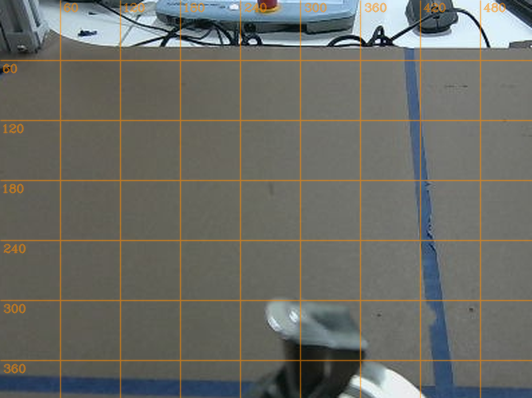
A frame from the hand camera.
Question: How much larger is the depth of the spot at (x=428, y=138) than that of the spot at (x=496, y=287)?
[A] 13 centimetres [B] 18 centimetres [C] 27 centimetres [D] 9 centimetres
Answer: A

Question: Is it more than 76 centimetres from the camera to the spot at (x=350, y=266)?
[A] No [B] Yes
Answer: A

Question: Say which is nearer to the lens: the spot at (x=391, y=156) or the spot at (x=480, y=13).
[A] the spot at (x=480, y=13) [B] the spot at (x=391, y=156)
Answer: B

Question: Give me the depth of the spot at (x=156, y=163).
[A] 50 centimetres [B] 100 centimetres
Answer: A

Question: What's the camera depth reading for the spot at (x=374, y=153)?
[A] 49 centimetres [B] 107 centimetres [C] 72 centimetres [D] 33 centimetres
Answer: A

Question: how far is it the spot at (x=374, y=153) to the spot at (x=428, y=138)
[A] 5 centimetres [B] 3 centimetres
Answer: A

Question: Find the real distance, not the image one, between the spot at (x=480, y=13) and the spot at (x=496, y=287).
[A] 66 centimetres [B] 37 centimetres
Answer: A

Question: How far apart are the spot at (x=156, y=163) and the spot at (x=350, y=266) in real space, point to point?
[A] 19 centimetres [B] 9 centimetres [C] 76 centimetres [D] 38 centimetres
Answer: A

